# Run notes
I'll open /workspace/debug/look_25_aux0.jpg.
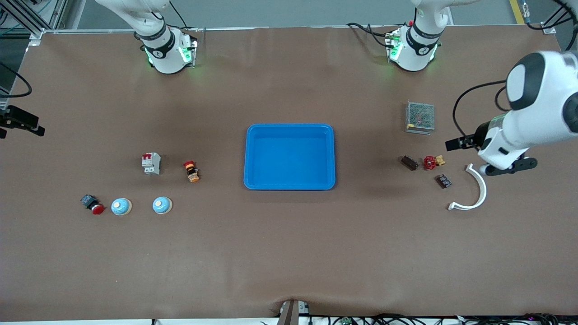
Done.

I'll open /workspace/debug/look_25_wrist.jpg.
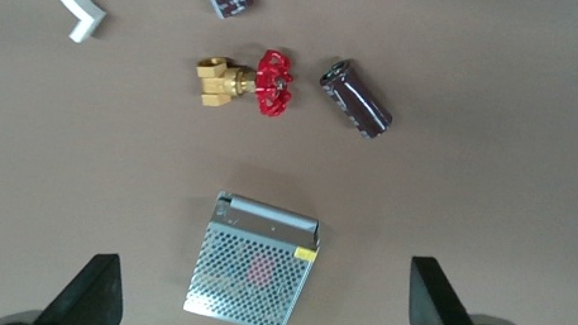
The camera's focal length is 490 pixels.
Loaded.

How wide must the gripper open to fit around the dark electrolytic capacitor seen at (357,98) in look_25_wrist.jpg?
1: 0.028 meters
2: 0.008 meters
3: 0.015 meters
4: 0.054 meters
1
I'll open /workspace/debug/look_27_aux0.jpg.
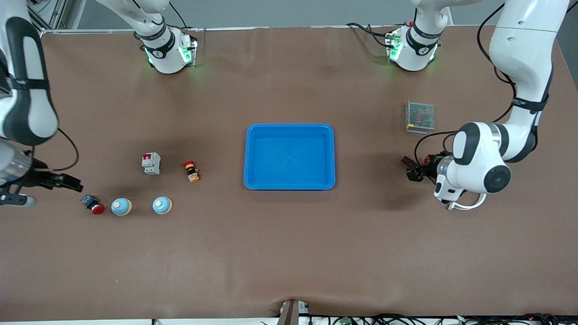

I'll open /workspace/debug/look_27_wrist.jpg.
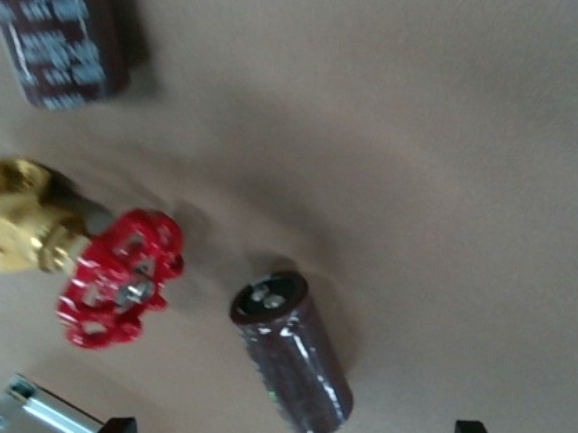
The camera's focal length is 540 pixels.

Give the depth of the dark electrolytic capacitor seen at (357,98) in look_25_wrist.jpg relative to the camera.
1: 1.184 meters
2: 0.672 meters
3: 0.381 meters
3
